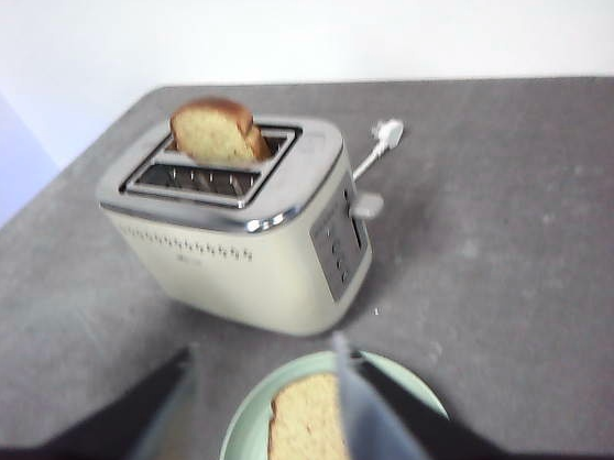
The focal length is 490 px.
Which way is the plate seen at x=241, y=439 from the gripper, left or right?
Left.
is the bread seen at x=311, y=449 on the gripper's right side
Answer yes or no.
Yes.
how far till the fingertips are even with the plate seen at x=241, y=439
Roughly is fine.
11 inches.
